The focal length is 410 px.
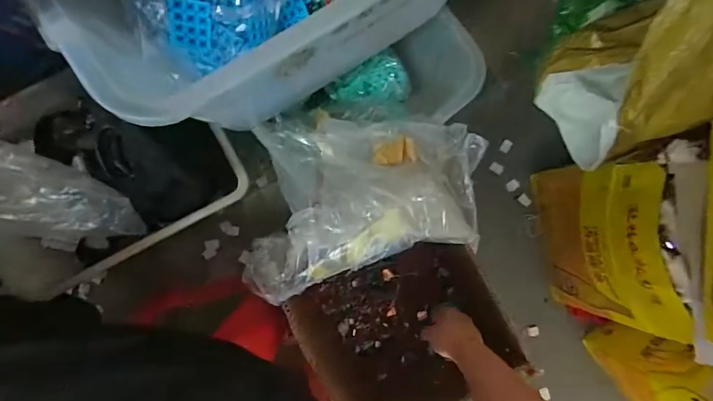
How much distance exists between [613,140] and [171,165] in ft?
2.18

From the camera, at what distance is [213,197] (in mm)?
716

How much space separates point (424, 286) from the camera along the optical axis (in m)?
0.84

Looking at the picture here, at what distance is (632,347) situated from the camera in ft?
2.77

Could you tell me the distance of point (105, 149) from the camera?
0.59m

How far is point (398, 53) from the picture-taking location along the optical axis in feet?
2.65

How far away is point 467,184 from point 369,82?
12.57 inches

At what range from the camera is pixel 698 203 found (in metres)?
0.56

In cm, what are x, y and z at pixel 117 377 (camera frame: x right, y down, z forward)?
(-20.4, 15.1, 35.0)

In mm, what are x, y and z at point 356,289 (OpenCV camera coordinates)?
(1, 187, 858)

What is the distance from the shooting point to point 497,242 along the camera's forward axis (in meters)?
1.03

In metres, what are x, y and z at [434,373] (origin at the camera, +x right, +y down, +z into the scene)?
(0.161, 0.354, 0.842)

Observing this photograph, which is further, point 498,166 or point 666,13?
point 498,166

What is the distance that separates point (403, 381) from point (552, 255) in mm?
438

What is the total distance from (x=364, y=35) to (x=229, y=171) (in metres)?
0.33

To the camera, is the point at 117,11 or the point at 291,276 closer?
the point at 117,11

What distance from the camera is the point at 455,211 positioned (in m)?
0.59

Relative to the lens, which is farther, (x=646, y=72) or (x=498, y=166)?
(x=498, y=166)

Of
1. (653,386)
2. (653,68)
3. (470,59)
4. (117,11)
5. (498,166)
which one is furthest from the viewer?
(498,166)

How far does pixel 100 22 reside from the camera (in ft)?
1.42

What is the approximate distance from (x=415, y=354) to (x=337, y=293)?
20.3 centimetres

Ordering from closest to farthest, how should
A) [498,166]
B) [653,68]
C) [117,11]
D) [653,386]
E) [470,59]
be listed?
[117,11]
[653,68]
[470,59]
[653,386]
[498,166]

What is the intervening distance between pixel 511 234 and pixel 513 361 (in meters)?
0.47
